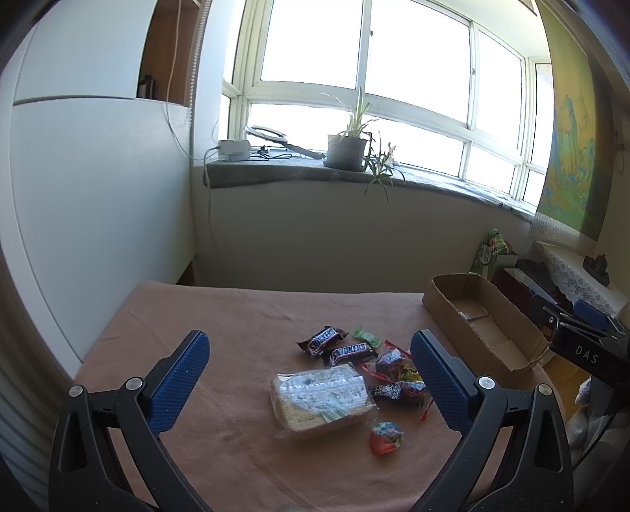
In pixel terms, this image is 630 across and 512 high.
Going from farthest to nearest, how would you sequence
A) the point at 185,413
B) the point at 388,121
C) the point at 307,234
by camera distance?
the point at 388,121 > the point at 307,234 > the point at 185,413

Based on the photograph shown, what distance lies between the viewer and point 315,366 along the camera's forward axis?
0.323 metres

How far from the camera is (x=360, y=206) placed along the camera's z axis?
0.790 meters

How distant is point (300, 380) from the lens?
0.871ft

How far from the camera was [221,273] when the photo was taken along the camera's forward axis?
87.1 centimetres

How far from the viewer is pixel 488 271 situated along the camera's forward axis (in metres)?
0.854

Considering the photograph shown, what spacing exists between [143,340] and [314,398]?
0.282 meters

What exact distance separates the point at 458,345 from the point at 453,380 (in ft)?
1.177

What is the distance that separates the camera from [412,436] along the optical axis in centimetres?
22.0

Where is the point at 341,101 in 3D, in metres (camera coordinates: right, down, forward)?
(0.186, -0.976, 1.233)

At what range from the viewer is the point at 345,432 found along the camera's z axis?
23.1 centimetres

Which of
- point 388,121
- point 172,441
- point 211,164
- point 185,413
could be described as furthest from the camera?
point 388,121

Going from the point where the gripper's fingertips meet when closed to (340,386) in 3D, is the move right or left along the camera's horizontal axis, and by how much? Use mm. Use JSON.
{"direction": "right", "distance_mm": 35}

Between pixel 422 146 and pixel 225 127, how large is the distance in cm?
128.4

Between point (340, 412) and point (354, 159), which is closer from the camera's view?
point (340, 412)

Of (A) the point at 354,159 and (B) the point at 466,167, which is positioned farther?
(B) the point at 466,167

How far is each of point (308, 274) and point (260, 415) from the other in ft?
2.201

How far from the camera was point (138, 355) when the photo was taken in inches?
11.04

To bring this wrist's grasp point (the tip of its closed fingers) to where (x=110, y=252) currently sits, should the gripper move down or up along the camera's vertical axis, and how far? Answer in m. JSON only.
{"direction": "up", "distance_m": 0.052}

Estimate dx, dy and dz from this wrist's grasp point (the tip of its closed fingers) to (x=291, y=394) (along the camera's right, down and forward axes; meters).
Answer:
(-0.021, 0.114, 0.110)

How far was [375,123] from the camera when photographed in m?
1.327

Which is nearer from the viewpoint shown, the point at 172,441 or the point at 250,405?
the point at 172,441

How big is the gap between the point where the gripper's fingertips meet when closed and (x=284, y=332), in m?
0.261

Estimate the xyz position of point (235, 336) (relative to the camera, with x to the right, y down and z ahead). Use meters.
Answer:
(-0.117, 0.117, 0.354)

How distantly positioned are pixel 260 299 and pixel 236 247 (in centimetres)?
43.9

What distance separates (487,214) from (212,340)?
1094 mm

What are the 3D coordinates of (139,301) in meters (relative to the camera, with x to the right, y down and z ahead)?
(-0.334, 0.078, 0.384)
